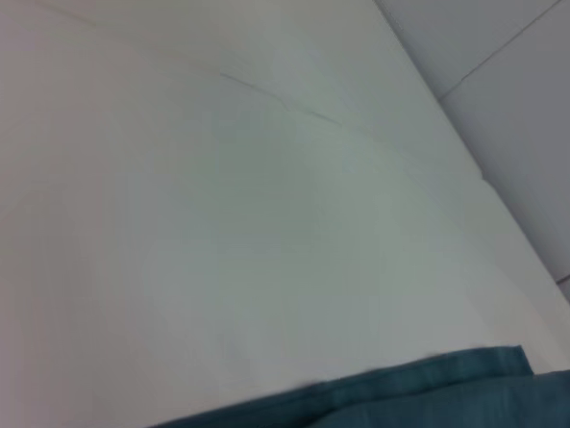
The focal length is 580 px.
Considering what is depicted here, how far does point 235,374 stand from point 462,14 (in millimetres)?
937

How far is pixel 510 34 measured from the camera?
39.69 inches

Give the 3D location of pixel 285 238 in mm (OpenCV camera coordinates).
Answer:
(1, 18, 429)

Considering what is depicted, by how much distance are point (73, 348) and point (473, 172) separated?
2.608 feet

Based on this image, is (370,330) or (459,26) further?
(459,26)

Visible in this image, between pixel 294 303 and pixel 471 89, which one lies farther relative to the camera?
pixel 471 89

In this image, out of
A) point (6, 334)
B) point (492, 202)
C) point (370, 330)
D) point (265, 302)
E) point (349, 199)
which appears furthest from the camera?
point (492, 202)

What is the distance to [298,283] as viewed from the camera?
40.7 cm

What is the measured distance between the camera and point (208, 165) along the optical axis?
1.357 ft

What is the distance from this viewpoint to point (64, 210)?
298mm

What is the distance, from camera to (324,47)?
0.769 metres

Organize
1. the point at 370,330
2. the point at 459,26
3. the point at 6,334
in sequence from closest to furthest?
the point at 6,334 → the point at 370,330 → the point at 459,26

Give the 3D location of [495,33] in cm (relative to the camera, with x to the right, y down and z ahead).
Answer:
(35.9, -30.9, 102.6)

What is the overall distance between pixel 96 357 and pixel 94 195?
0.096 metres

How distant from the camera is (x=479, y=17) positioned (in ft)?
3.429

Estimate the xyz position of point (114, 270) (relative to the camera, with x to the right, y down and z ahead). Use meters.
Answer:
(-0.087, 0.029, 0.298)

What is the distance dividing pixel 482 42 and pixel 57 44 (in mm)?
846

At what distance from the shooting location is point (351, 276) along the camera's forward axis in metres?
0.463

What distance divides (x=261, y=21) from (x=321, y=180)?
0.233m

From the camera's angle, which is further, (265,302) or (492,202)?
(492,202)

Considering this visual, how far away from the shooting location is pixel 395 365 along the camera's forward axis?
1.419ft

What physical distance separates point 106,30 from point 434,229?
409 mm

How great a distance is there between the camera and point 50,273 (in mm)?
270
